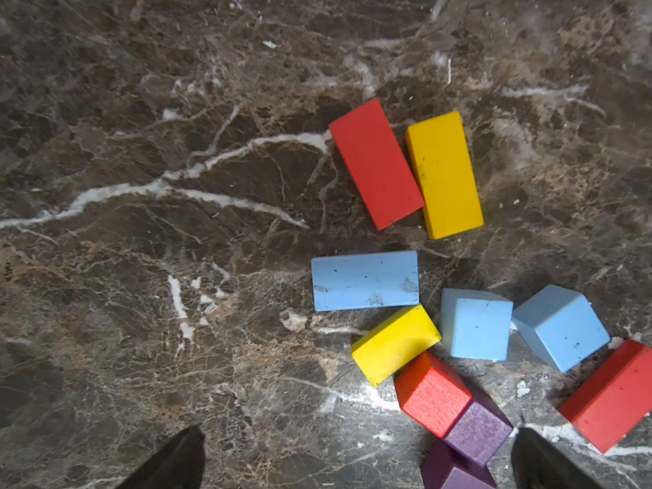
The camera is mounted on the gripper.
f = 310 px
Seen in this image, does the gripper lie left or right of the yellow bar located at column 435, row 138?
Left

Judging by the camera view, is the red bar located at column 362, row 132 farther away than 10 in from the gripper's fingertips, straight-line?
No

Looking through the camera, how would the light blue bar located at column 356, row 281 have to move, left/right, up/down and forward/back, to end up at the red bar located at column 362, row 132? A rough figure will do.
Right 0 in, then up 3 in, then back 0 in

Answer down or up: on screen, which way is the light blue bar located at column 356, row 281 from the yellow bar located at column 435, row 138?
Down

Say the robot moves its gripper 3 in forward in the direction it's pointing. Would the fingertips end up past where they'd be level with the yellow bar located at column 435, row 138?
No

